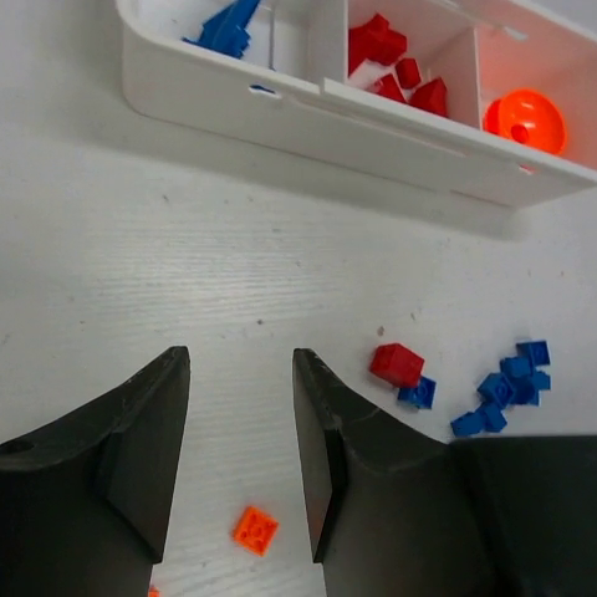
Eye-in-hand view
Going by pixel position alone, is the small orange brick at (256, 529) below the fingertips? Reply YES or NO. YES.
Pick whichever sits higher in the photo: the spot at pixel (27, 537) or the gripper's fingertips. The gripper's fingertips.
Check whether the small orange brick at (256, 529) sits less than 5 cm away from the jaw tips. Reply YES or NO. NO.
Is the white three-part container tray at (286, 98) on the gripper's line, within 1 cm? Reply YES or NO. NO.
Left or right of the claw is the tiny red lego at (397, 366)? Right.
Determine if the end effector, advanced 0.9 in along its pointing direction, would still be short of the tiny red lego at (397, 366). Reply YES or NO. YES.
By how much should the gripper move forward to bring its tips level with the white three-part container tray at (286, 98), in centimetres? About 11.6 cm.
